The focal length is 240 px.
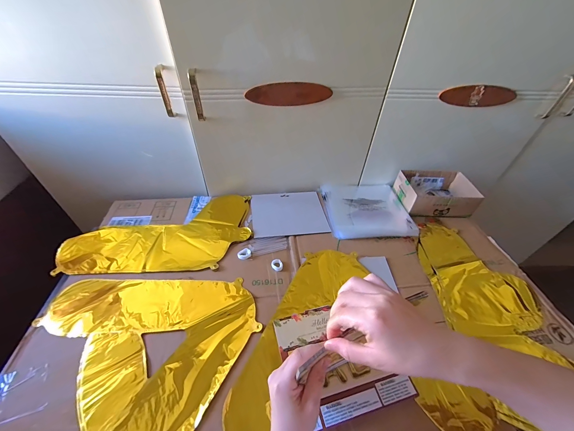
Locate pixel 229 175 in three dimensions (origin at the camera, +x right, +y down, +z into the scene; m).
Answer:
(-0.169, -0.118, 0.715)

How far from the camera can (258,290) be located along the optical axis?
0.500 meters

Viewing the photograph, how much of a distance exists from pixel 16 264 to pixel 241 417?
3.306ft

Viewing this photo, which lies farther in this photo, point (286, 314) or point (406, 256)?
point (406, 256)

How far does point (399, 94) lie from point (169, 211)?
26.80 inches

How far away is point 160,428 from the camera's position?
34.7cm

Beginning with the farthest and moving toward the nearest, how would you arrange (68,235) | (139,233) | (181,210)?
(68,235), (181,210), (139,233)

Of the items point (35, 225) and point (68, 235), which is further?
point (68, 235)

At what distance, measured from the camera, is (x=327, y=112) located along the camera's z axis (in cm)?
61.7

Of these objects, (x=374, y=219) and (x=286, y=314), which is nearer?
(x=286, y=314)

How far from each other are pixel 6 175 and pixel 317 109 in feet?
3.393

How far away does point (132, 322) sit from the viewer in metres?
0.441

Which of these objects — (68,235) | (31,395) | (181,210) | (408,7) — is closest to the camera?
(31,395)

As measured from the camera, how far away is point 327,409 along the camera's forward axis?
0.363m

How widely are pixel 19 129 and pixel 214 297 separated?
26.26 inches

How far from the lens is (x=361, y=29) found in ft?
1.677

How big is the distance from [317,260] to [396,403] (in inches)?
10.94

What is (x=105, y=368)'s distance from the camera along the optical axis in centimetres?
39.4

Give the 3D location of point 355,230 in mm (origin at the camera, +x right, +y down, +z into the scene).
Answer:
(176, 40, 625)

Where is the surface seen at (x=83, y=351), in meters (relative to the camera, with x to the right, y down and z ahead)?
(-0.345, 0.229, 0.409)

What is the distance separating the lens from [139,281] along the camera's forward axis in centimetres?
49.9

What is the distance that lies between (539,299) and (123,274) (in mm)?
897

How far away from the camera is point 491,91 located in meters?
0.602
